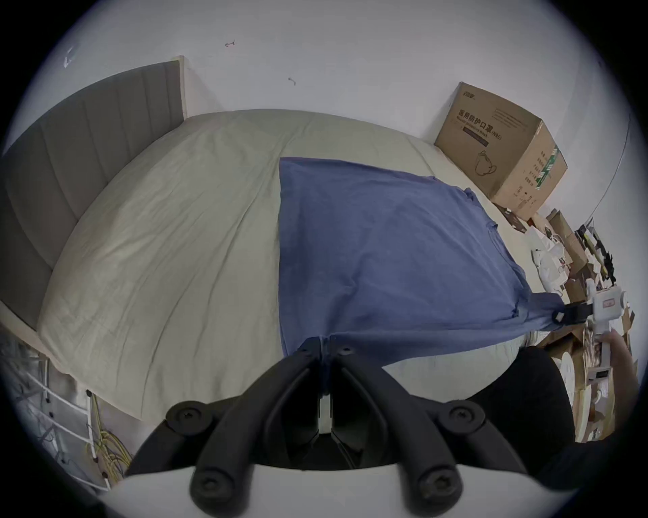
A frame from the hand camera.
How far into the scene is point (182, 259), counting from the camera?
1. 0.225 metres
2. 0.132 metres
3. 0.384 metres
1

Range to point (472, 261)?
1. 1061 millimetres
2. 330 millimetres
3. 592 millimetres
2

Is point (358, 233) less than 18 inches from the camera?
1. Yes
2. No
1

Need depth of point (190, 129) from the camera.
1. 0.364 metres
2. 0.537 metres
2

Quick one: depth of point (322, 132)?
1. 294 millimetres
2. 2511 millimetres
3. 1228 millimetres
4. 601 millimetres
4

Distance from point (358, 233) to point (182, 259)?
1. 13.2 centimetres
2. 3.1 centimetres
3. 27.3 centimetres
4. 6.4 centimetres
3

